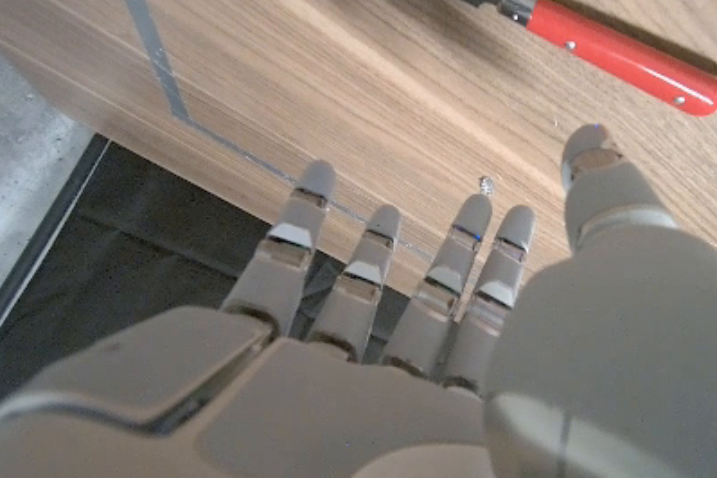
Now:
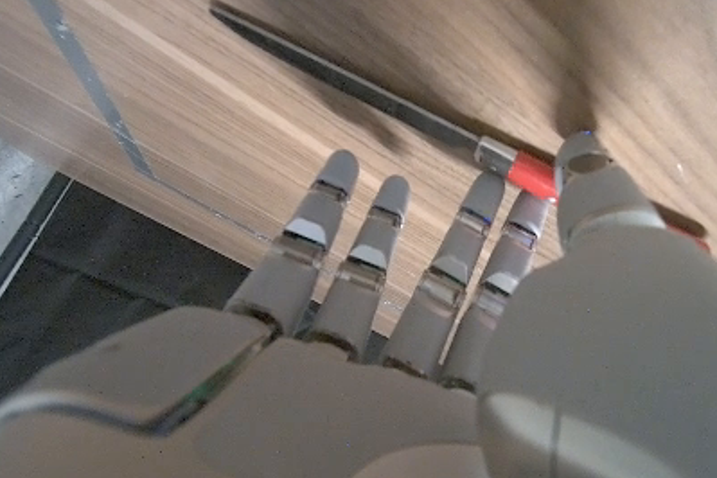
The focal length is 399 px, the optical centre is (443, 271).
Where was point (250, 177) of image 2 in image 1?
[281, 96]
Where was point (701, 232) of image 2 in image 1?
[716, 71]
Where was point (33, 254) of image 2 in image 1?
[75, 212]
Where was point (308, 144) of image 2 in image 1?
[336, 38]
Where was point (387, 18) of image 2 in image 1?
out of view
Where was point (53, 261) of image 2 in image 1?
[93, 219]
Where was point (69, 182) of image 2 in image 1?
[106, 143]
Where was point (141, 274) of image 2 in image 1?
[174, 231]
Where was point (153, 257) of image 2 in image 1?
[185, 216]
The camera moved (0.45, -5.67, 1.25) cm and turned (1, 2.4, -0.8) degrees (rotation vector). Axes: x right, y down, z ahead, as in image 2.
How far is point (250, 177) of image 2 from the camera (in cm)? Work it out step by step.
Same point in image 1: (281, 96)
Lens distortion: small, but non-square pixels can throw off triangulation
Estimated depth ≈ 28.9 cm
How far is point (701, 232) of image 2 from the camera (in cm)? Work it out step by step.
Same point in image 1: (716, 71)
Lens distortion: small, but non-square pixels can throw off triangulation
Estimated depth ≈ 15.8 cm
